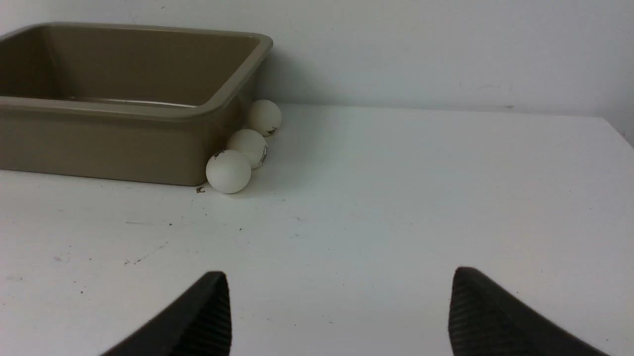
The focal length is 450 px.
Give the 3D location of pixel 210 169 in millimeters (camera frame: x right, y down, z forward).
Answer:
(-104, -15, 400)

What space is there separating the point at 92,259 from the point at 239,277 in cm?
11.7

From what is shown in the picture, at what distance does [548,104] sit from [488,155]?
15.8 cm

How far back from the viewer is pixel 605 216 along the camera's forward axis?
404 millimetres

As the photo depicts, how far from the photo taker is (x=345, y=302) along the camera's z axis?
1.034 ft

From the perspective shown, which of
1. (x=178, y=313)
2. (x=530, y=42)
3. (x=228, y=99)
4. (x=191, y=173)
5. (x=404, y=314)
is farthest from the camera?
(x=530, y=42)

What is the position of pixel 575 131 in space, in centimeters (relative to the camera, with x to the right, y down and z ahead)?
(29.6, -6.5, 53.8)

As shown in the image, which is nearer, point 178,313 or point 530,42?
point 178,313

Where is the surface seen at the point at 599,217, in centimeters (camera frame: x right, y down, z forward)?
(24.3, 2.8, 40.3)

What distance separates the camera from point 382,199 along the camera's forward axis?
418 mm

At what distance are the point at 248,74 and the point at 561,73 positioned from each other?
1.256 feet

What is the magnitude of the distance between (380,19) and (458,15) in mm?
91

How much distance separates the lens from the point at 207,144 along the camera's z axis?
0.402 m

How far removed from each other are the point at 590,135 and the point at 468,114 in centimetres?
14.0

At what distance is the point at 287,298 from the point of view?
1.043 ft

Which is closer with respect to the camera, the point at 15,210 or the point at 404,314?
the point at 404,314

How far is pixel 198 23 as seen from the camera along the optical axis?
0.552 m

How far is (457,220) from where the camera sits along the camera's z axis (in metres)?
0.394

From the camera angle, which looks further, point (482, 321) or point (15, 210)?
point (15, 210)

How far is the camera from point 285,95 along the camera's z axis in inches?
23.52

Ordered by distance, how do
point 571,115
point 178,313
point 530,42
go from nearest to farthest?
point 178,313, point 530,42, point 571,115

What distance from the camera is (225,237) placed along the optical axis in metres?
0.370

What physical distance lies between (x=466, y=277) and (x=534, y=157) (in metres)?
0.429
